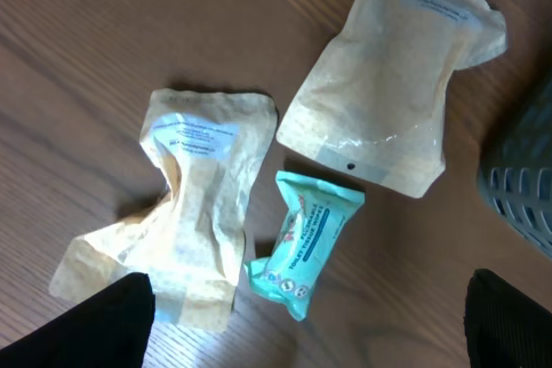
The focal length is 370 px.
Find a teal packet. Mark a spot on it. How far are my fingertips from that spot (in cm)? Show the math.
Where the fingertips would meet: pixel (284, 294), depth ≈ 9.5 cm
Teal packet: pixel (322, 204), depth ≈ 32.5 cm
Forward = object depth − fingertip depth = 32.5 − 9.5 = 23.0 cm
Right of the fingertips ≈ 3.1 cm
Down from the fingertips ≈ 0.2 cm
Total distance = √(forward² + right² + down²) = √(23.0² + 3.1² + 0.2²) = 23.2 cm
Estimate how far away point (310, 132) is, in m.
0.34
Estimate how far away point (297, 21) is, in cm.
35.9
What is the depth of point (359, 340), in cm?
37.3
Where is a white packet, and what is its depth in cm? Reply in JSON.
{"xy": [424, 30], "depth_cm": 31.7}
